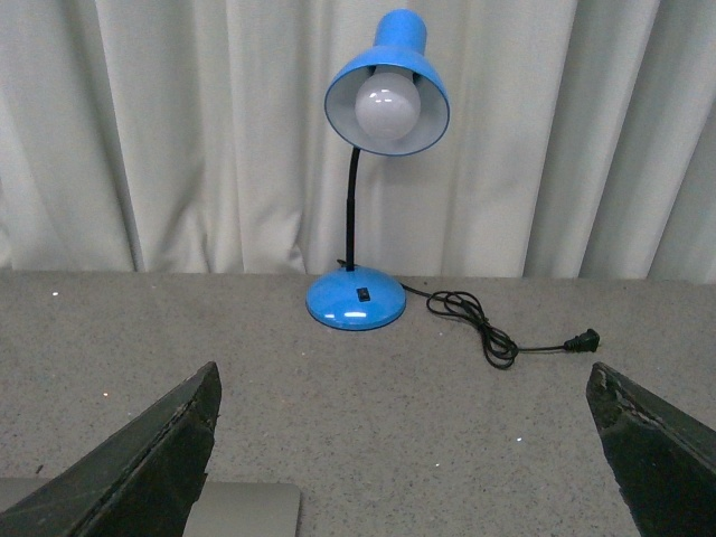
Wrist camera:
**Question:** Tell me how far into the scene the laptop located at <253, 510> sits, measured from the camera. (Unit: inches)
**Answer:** Approximately 13.9 in

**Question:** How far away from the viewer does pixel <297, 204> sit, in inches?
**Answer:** Approximately 24.9 in

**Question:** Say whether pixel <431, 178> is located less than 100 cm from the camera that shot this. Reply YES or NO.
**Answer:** YES

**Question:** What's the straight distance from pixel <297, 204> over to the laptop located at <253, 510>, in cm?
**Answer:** Approximately 40.2 cm

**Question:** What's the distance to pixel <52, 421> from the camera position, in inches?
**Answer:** Approximately 17.4 in

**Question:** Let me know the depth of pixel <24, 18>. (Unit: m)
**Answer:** Approximately 0.512 m

